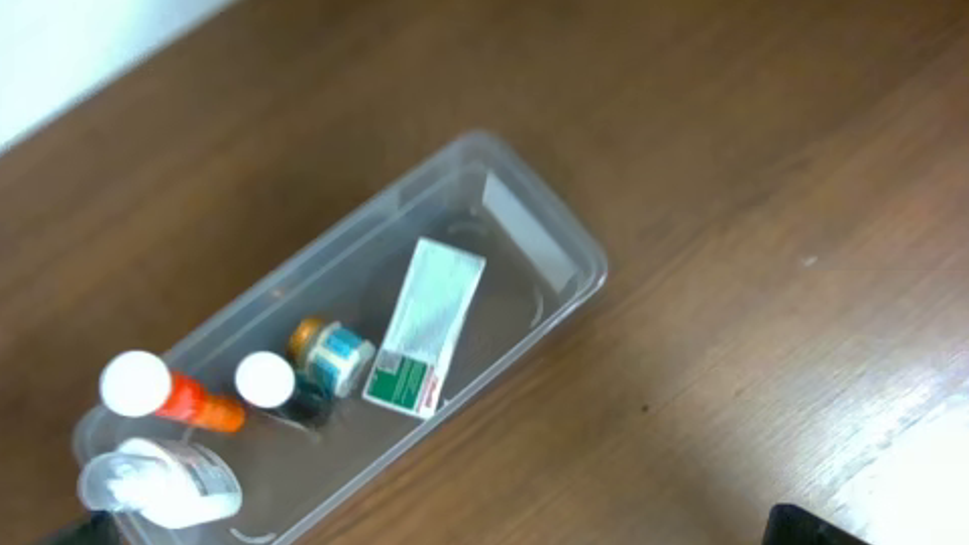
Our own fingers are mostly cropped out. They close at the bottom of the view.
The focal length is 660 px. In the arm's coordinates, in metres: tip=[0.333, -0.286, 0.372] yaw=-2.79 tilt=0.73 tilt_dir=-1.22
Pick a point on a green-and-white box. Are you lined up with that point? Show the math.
Green-and-white box: at (412, 362)
Spot straight below the gripper: (444, 506)
Error right in the image ≈ -0.023 m
Error up in the image ≈ 0.097 m
Image right, in the arm's axes = (cos(yaw), sin(yaw)) = (cos(-2.79), sin(-2.79)) = (-0.939, -0.344)
Image up, in the arm's axes = (-sin(yaw), cos(yaw)) = (0.344, -0.939)
Move = error right × image right + error up × image up = -0.023 × (-0.939, -0.344) + 0.097 × (0.344, -0.939) = (0.055, -0.083) m
Goal = tip + move = (0.333, -0.286) + (0.055, -0.083) = (0.388, -0.369) m
Distance to move = √(0.055² + (-0.083)²) = 0.100 m
Lined up (within 0.02 m)? 0.100 ≥ 0.02, so no
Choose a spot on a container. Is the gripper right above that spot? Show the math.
Container: at (471, 200)
Spot straight below the gripper: (444, 506)
Error right in the image ≈ 0.018 m
Error up in the image ≈ 0.221 m
Image right, in the arm's axes = (cos(yaw), sin(yaw)) = (cos(-2.79), sin(-2.79)) = (-0.939, -0.344)
Image up, in the arm's axes = (-sin(yaw), cos(yaw)) = (0.344, -0.939)
Move = error right × image right + error up × image up = 0.018 × (-0.939, -0.344) + 0.221 × (0.344, -0.939) = (0.059, -0.214) m
Goal = tip + move = (0.333, -0.286) + (0.059, -0.214) = (0.392, -0.500) m
Distance to move = √(0.059² + (-0.214)²) = 0.222 m
Lined up (within 0.02 m)? 0.222 ≥ 0.02, so no
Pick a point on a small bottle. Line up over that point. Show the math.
Small bottle: at (160, 479)
Spot straight below the gripper: (444, 506)
Error right in the image ≈ -0.160 m
Error up in the image ≈ 0.015 m
Image right, in the arm's axes = (cos(yaw), sin(yaw)) = (cos(-2.79), sin(-2.79)) = (-0.939, -0.344)
Image up, in the arm's axes = (-sin(yaw), cos(yaw)) = (0.344, -0.939)
Move = error right × image right + error up × image up = -0.160 × (-0.939, -0.344) + 0.015 × (0.344, -0.939) = (0.155, 0.041) m
Goal = tip + move = (0.333, -0.286) + (0.155, 0.041) = (0.488, -0.245) m
Distance to move = √(0.155² + 0.041²) = 0.160 m
Lined up before moving (within 0.02 m)? 0.160 ≥ 0.02, so no
